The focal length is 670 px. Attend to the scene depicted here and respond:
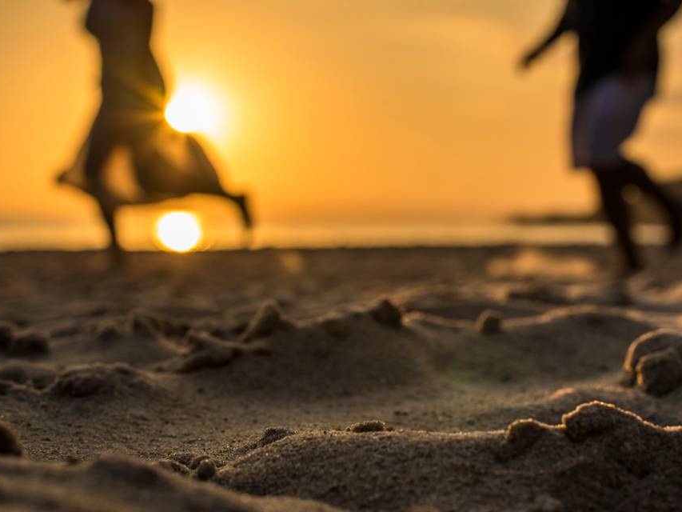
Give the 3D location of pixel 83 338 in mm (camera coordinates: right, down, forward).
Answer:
(-884, 284, 2306)

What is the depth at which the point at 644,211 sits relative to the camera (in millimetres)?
32705

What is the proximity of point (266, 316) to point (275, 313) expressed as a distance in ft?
0.10

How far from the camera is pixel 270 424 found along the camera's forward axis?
5.10 feet

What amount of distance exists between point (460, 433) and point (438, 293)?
212 cm

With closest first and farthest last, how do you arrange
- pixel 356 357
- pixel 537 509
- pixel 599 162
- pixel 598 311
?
1. pixel 537 509
2. pixel 356 357
3. pixel 598 311
4. pixel 599 162

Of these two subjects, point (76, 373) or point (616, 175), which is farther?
point (616, 175)

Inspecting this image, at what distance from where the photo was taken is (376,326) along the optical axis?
7.07 feet

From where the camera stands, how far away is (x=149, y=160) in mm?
5063

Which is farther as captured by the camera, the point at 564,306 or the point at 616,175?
the point at 616,175

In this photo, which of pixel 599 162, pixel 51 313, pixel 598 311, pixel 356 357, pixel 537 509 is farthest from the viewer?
pixel 599 162

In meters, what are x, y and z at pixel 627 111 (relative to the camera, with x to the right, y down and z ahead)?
(1.73, -0.87, 4.06)

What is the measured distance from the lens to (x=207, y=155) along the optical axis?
16.8ft

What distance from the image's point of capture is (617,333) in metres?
2.42

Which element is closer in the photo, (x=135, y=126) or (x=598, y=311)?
(x=598, y=311)

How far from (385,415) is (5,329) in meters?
1.36

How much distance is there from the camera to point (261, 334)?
82.1 inches

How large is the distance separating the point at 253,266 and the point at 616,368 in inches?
208

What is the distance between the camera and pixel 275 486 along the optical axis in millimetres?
1092

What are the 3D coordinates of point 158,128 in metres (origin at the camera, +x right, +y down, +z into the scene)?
(-1.33, -0.93, 4.90)

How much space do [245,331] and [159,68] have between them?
130 inches

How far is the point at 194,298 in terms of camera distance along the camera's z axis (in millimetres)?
3679

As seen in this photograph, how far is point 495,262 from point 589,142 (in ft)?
11.5
